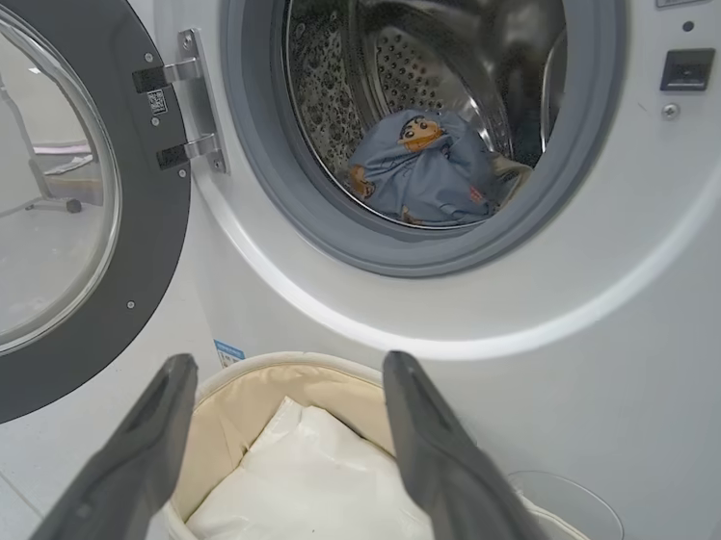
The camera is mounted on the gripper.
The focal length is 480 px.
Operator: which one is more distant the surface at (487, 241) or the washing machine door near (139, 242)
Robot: The washing machine door near (139, 242).
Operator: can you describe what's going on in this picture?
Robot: a front-loading washing machine stands open, with some blue printed fabric lying in its drum. below it is a cream-colored basket with something white inside, and two grey gripper fingers reach in from the bottom of the view. the machine's door is swung out to the left.
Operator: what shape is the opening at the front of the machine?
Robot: it's round.
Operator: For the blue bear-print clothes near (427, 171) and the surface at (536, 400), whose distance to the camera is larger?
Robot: The blue bear-print clothes near (427, 171).
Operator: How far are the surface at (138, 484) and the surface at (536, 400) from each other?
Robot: 15.7 inches.
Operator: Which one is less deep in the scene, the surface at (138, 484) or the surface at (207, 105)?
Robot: The surface at (138, 484).
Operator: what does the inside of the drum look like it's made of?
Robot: shiny metal, probably stainless steel
